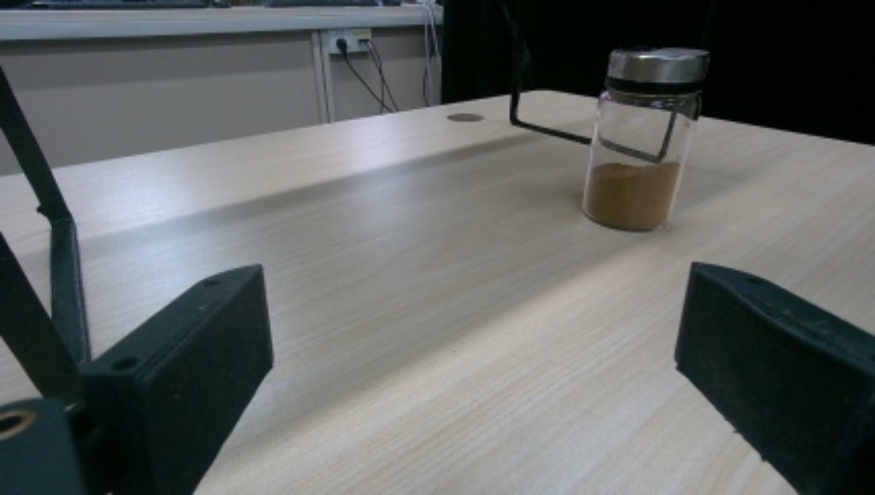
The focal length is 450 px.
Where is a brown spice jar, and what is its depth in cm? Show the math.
Pixel: (630, 190)
Edges: (632, 166), (632, 229)
Apparent span = 229 - 166 = 63 px
True span: about 4.2 cm
Depth = focal length * true span / apparent span = 450 * 4.2 / 63 = 30.0 cm
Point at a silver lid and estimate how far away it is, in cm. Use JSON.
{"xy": [673, 67], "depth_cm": 24.3}
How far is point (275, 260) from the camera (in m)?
0.262
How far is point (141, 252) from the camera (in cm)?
27.1
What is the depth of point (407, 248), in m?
0.274
